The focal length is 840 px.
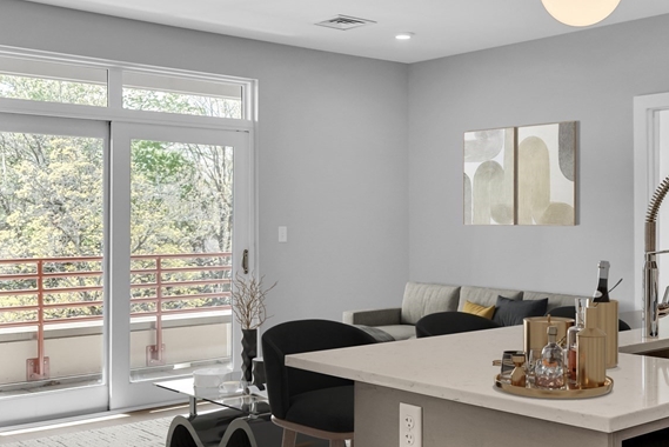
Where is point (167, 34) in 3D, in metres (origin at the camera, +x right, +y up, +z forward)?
(-1.19, 1.36, 6.17)

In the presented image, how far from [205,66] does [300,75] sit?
0.85m

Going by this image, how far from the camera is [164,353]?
6.17 m

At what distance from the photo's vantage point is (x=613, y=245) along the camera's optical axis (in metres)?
5.84

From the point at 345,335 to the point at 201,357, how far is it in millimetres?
3274

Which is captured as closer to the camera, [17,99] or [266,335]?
[266,335]

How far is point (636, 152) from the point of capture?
564cm

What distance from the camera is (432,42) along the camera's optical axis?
6.59m

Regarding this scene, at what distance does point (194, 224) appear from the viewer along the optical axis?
6.33 meters

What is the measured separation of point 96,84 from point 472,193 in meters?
3.01

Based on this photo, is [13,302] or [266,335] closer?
[266,335]

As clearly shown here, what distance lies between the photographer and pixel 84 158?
19.2ft

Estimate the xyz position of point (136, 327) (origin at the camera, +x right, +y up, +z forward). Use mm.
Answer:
(-1377, -731, 6044)

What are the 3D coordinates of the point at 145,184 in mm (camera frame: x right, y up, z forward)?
(-1334, 280, 6106)

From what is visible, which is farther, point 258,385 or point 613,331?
point 258,385

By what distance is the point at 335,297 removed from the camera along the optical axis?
23.1 feet

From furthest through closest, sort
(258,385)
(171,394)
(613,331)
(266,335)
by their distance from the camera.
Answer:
(171,394), (258,385), (266,335), (613,331)

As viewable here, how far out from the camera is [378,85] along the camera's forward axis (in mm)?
7345

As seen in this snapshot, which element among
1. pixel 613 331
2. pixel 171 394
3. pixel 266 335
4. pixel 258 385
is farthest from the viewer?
pixel 171 394

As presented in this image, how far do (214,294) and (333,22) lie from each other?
2196 mm

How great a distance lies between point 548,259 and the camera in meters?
6.30

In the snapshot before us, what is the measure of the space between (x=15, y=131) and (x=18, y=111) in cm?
13

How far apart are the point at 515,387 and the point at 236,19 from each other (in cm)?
464
